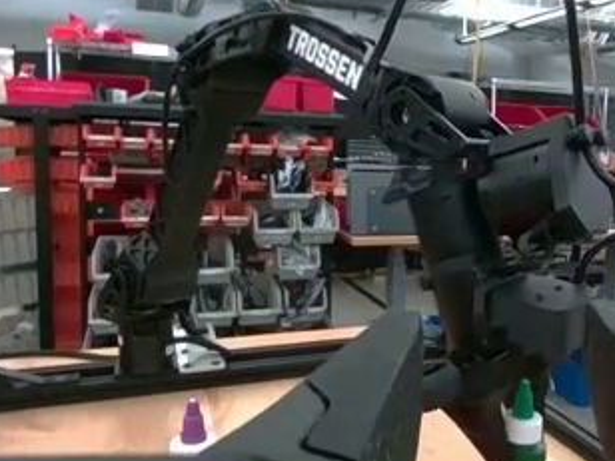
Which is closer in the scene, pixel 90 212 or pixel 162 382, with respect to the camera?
pixel 162 382

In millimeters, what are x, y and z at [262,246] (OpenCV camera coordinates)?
(-151, 58, 2456)

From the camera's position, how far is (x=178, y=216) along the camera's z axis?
0.693 meters

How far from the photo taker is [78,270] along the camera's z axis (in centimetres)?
268.7

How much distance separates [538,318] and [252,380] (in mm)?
467

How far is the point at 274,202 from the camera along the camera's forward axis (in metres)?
2.415

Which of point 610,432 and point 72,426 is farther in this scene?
point 72,426

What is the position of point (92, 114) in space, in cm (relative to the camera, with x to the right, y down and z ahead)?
(-74.7, -41.8, 250.1)

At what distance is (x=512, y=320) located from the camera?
382mm

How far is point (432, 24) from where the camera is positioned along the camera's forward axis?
5183 millimetres

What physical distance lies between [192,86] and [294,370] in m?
0.358

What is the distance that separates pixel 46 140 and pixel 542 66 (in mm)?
4131

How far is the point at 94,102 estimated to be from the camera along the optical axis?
2.501 metres

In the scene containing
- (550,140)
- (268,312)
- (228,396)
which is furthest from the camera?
(268,312)

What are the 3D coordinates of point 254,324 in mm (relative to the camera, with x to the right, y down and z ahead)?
(-177, 339, 2432)

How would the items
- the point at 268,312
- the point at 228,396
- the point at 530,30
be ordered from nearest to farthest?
the point at 228,396, the point at 268,312, the point at 530,30

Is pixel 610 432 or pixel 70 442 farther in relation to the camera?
pixel 70 442

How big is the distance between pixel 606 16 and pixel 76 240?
14.764 ft

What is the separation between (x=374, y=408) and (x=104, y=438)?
0.637 m

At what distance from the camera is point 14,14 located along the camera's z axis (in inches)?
205.53

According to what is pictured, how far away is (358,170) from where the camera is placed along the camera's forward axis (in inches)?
97.92

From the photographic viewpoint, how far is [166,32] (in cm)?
541.9

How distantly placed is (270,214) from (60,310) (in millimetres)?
935
